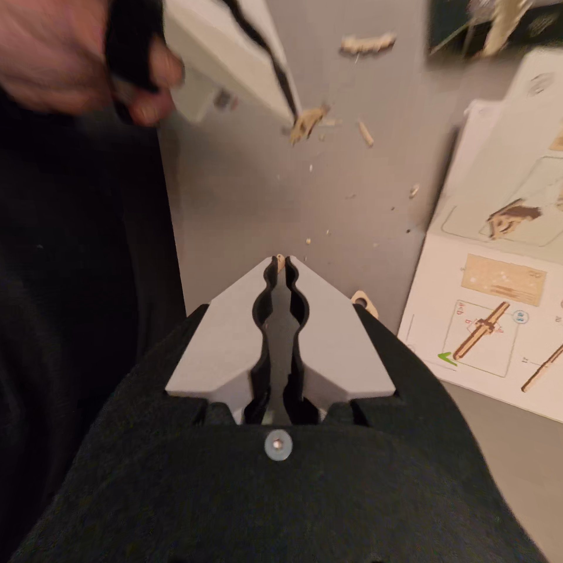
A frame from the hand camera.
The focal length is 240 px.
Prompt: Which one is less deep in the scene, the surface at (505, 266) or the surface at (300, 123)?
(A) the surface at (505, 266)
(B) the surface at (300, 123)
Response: (B) the surface at (300, 123)

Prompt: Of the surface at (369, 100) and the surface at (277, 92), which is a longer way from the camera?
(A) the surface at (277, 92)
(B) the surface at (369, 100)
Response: (B) the surface at (369, 100)

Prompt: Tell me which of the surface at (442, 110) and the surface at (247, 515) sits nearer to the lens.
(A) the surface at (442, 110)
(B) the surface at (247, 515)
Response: (B) the surface at (247, 515)

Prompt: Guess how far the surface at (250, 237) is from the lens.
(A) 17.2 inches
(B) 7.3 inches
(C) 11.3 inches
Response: (B) 7.3 inches

